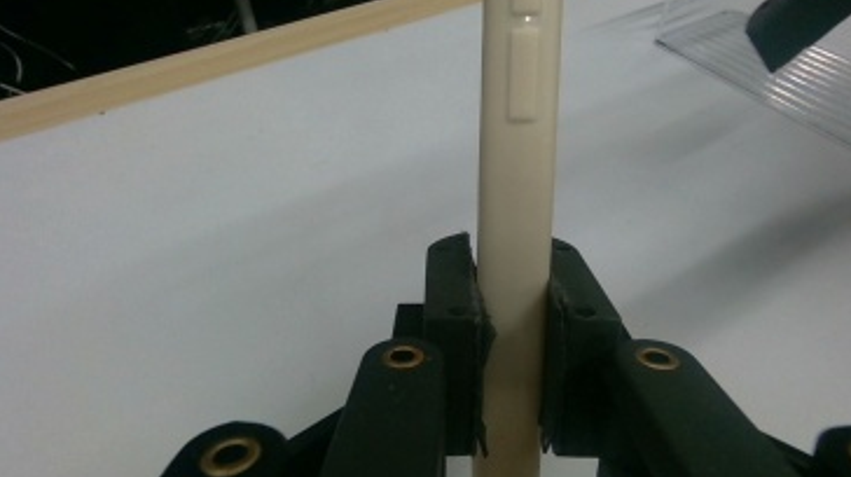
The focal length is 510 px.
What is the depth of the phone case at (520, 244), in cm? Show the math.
Physical size ≈ 1.2 cm
Opposite edges: (478, 243), (548, 246)
Apparent size = √((548 - 478)² + (246 - 243)²) = 70 px
Distance from the camera = focal length · physical size / apparent size = 510 · 1.2 / 70 = 8.7 cm
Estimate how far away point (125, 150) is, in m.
0.289
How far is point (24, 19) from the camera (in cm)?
100.1
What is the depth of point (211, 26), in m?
1.270
